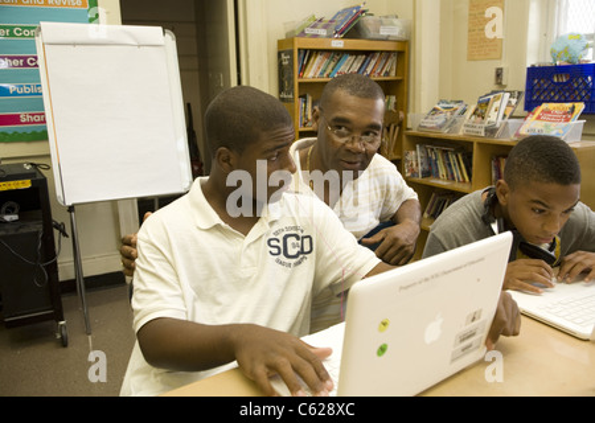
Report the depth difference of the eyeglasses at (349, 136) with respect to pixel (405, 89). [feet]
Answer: -4.8
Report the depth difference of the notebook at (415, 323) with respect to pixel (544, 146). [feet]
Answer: -1.3
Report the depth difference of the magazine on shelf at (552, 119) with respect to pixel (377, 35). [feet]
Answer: -2.0
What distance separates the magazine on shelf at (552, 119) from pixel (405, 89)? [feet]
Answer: 2.9
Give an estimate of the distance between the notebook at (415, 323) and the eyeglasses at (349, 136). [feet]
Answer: 2.4
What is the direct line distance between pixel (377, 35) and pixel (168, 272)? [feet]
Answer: 6.5
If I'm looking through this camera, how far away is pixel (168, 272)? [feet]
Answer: 4.5
